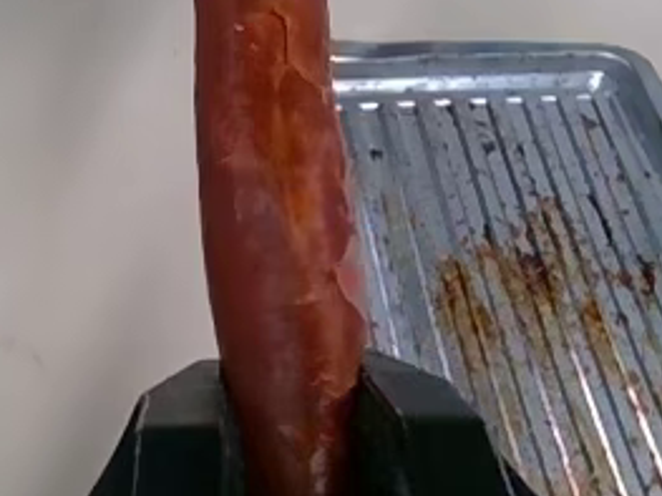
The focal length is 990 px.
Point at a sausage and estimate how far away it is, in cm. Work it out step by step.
Pixel: (280, 331)
Edge pixels: (222, 360), (362, 345)
Size in the image = sqrt((362 - 222)^2 + (360 - 345)^2) = 141 px
Physical size ≈ 1.2 cm
Distance from the camera = focal length * physical size / size in the image = 990 * 1.2 / 141 = 8.4 cm
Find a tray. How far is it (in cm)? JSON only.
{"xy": [635, 381], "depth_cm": 26.5}
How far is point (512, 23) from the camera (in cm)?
33.9
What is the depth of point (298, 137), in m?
0.097
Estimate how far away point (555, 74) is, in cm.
32.1
